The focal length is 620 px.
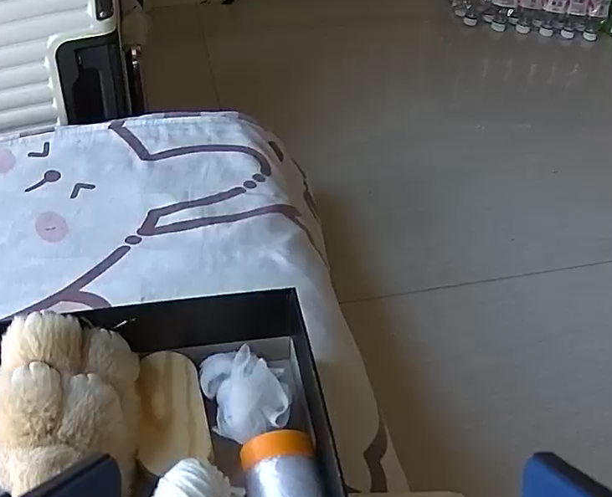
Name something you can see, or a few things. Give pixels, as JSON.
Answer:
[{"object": "box", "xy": [304, 364]}]

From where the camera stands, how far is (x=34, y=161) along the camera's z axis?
648mm

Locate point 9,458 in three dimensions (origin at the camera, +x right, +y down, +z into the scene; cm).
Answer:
(-17.5, 11.8, 32.1)

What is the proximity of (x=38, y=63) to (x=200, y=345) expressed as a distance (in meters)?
0.417

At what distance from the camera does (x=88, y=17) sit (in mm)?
604

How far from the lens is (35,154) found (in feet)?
2.157

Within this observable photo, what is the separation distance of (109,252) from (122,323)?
17.5 centimetres

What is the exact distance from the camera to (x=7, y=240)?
54.4cm

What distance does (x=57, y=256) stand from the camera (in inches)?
21.05

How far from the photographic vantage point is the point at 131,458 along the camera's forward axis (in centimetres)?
36.9

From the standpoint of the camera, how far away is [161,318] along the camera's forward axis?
1.295 feet

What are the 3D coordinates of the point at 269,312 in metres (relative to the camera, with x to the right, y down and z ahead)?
(-0.024, 0.042, 0.407)

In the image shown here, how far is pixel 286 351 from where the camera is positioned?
40.7 centimetres

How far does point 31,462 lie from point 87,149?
1.421 ft

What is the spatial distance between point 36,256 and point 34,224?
51 mm
